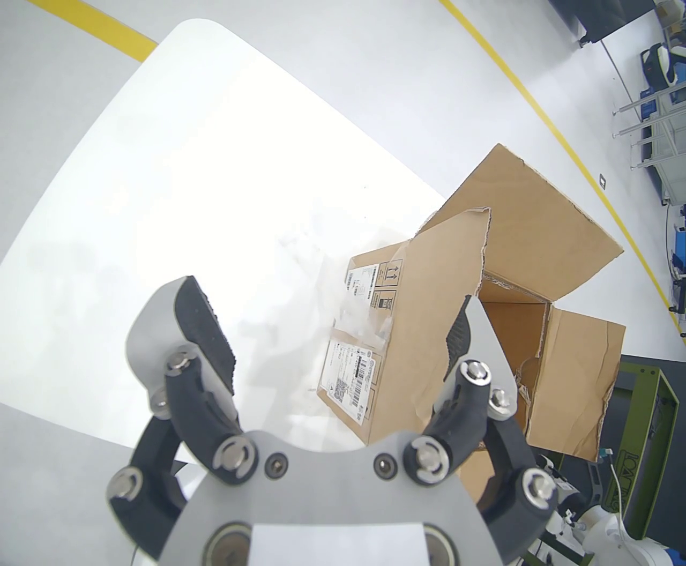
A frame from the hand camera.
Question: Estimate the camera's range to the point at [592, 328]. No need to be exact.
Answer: Roughly 16 in.

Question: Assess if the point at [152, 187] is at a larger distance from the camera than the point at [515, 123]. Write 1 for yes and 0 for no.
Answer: 0

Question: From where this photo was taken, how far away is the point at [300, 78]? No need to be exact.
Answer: Roughly 41 in.

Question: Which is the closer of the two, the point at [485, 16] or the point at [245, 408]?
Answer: The point at [245, 408].

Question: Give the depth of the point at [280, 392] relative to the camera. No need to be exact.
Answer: Roughly 15 in.

